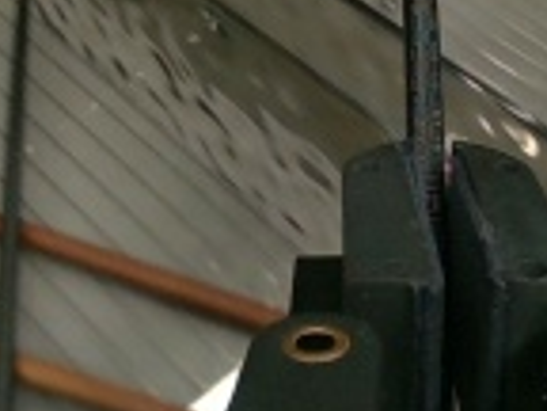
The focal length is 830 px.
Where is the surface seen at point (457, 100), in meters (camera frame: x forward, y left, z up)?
(0.197, -0.045, 0.026)

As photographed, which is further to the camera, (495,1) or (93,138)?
(495,1)

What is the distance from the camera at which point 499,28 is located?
0.31m

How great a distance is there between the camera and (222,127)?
241mm

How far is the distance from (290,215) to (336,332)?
169 millimetres

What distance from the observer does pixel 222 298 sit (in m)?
0.23

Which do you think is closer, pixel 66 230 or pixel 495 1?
pixel 66 230

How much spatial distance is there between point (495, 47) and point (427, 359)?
0.801 feet

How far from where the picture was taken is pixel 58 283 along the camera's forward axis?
24.2 cm

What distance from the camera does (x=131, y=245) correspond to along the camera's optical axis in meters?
0.25

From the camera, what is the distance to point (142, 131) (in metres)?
0.27

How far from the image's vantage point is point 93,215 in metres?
0.26

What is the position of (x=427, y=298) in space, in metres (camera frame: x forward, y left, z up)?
(0.076, -0.014, -0.009)

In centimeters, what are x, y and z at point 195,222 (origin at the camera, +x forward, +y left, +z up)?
(25.4, 2.3, -0.5)

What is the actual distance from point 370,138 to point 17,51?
15.5 centimetres

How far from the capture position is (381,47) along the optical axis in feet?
0.67

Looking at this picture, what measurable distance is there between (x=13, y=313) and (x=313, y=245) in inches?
3.31

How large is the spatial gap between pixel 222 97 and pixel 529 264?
0.535ft

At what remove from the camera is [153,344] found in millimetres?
232

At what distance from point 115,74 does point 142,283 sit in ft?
0.26
